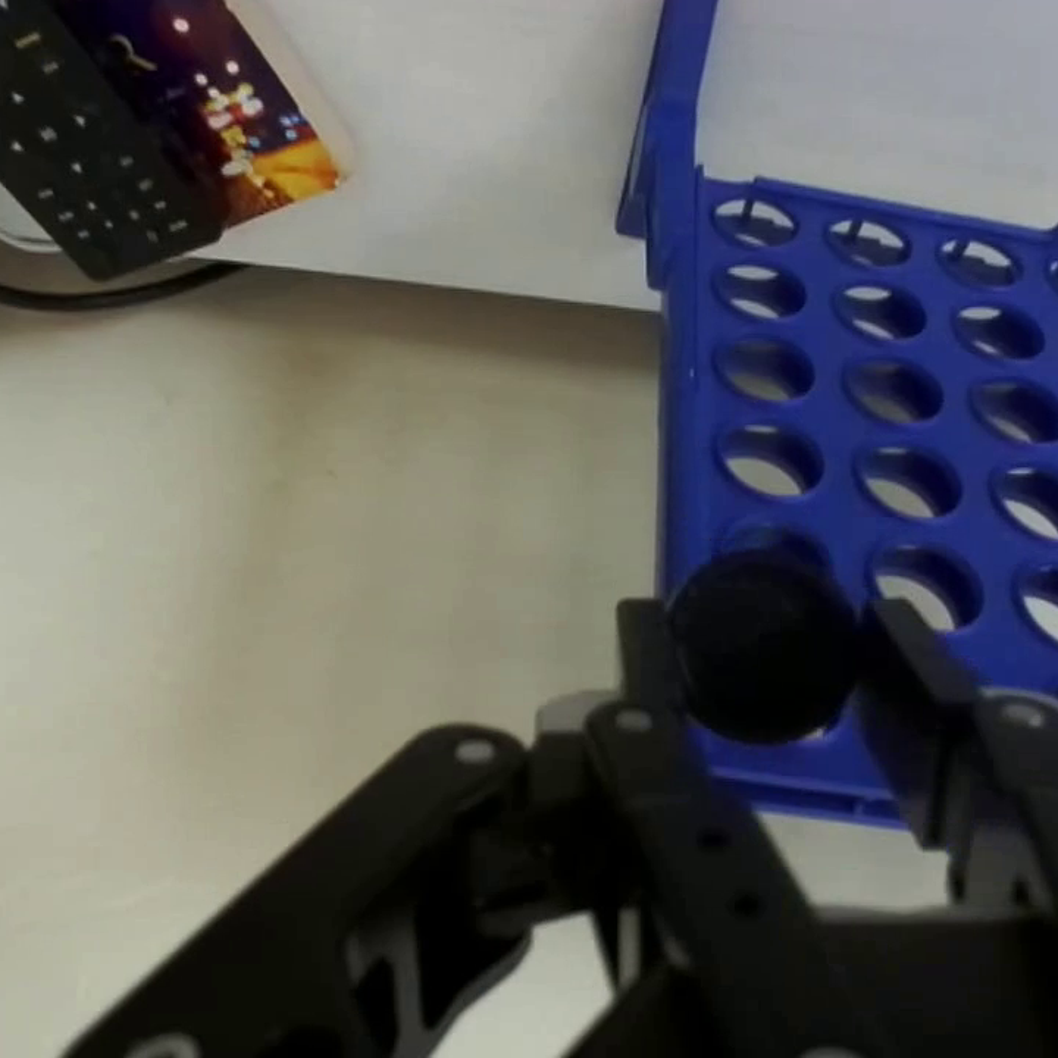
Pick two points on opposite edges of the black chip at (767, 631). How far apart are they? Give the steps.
True size ≈ 2.9 cm
Edges: (748, 549), (794, 739)
Apparent size = √((794 - 748)² + (739 - 549)²) = 195 px
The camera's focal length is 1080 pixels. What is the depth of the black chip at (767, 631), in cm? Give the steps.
Distance = focal length × true size / apparent size = 1080 × 2.9 / 195 = 16.1 cm
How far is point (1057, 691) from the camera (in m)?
0.212
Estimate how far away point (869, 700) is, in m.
0.165
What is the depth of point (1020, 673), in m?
0.212
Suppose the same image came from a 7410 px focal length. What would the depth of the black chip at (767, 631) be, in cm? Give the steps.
Distance = focal length × true size / apparent size = 7410 × 2.9 / 195 = 110.2 cm
